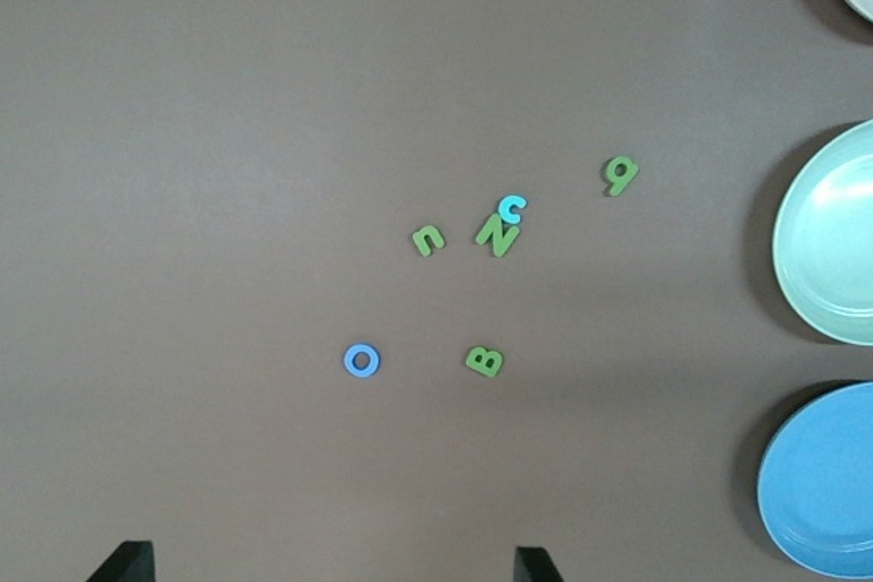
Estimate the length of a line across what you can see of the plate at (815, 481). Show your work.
Physical span ≈ 17.1 cm
Edge pixels: (815, 399), (815, 570)
Apparent span = 570 - 399 = 171 px
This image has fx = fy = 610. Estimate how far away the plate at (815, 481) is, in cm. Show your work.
Depth = focal length × physical span / apparent span = 610 × 17.1 / 171 = 61.0 cm
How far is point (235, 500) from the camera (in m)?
0.639
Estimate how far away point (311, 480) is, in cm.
62.9
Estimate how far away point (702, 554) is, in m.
0.619
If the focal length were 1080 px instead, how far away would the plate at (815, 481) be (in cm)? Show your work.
Depth = focal length × physical span / apparent span = 1080 × 17.1 / 171 = 108.0 cm
